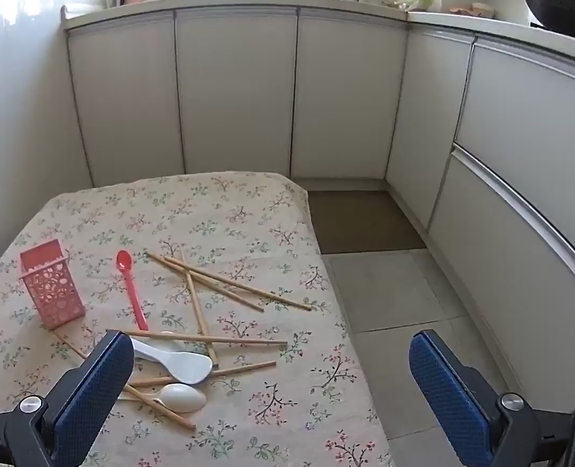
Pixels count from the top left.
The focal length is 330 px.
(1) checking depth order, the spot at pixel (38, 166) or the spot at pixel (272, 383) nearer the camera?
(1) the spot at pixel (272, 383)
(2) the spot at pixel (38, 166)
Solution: (1)
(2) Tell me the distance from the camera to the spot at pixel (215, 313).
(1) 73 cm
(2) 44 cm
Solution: (2)
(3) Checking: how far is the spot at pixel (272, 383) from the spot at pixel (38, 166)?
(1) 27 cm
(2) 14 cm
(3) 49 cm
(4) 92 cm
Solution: (4)
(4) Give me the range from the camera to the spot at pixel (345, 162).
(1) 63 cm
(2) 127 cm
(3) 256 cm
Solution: (2)
